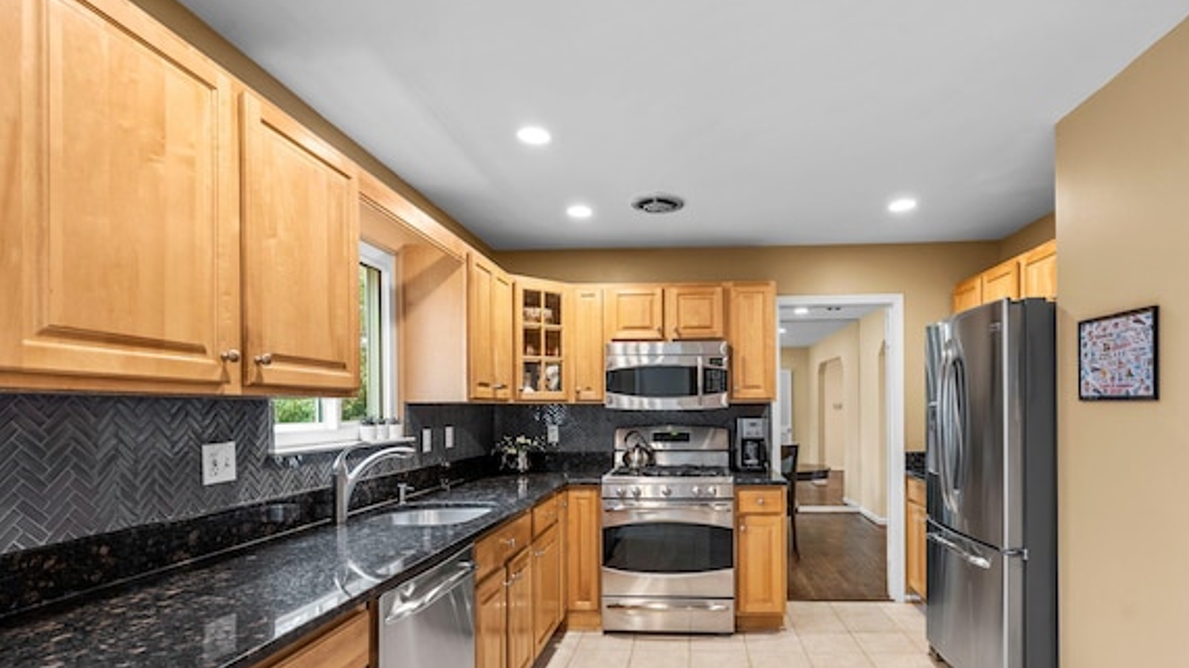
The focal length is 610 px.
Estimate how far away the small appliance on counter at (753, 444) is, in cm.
417.6
